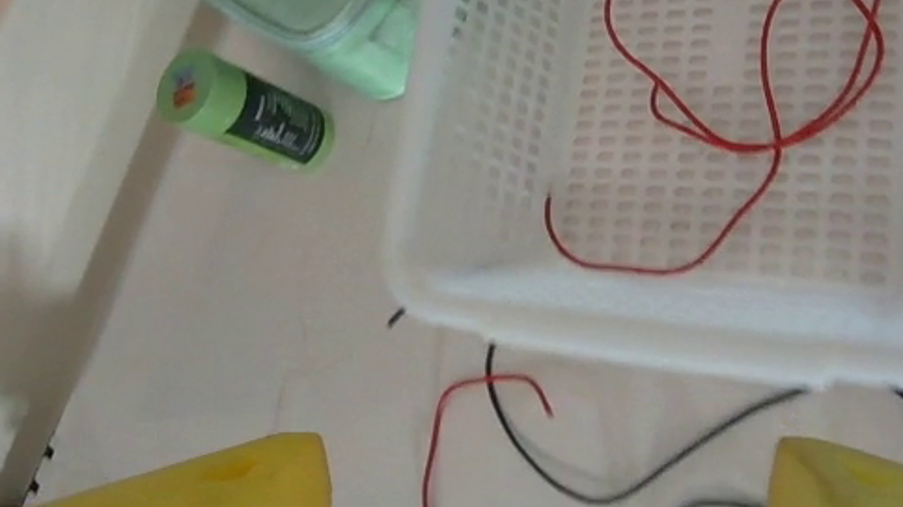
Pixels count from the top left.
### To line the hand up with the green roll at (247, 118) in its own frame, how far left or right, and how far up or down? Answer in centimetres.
Left by 18.4 cm, down by 8.0 cm.

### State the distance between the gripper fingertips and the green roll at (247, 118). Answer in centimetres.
Around 40.9 cm.

